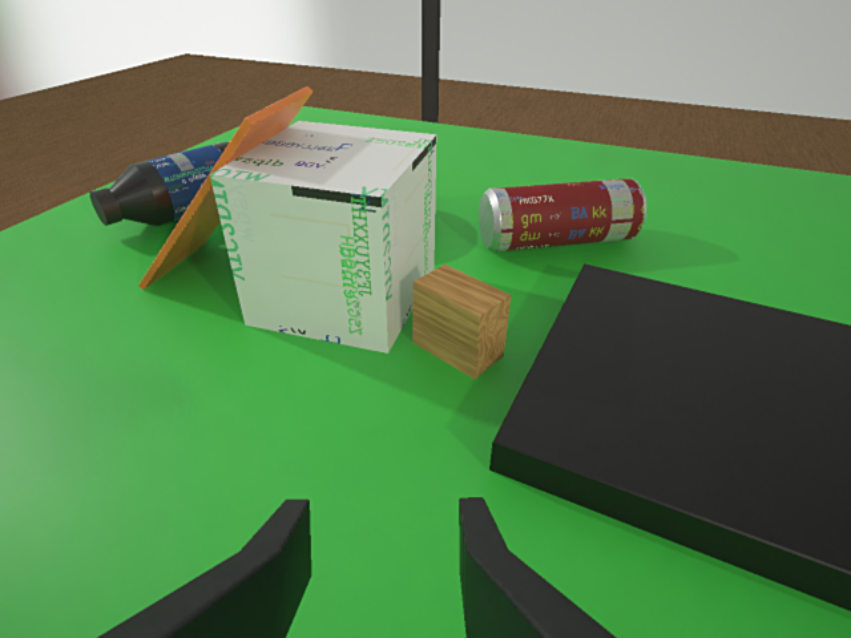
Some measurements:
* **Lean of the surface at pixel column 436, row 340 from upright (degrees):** 0°
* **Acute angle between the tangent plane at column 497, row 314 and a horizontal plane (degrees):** 89°
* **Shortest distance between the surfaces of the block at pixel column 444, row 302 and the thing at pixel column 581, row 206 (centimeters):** 9.7 cm
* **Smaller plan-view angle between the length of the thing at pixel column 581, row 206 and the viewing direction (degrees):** 79°
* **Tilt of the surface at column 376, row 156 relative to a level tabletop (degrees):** 0°
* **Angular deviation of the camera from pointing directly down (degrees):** 54°
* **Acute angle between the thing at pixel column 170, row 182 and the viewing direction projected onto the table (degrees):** 45°
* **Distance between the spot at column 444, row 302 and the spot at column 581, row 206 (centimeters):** 18.4 cm
